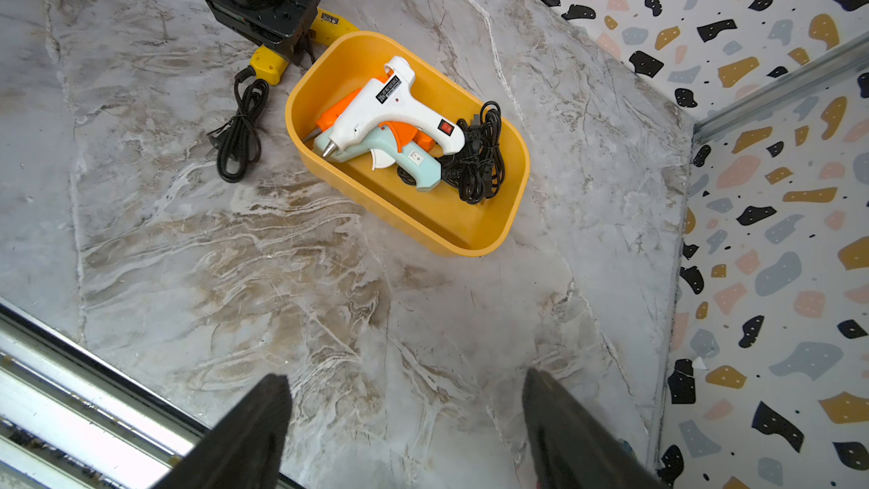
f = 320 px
[request] Gripper fingertips to the white glue gun at 385,101, straight line: more than 40 cm? Answer yes or no.
[reply] no
[request] Straight-line check: does the yellow box at 455,228 lie more than 10 cm from the fingertips? Answer yes or no.
[reply] yes
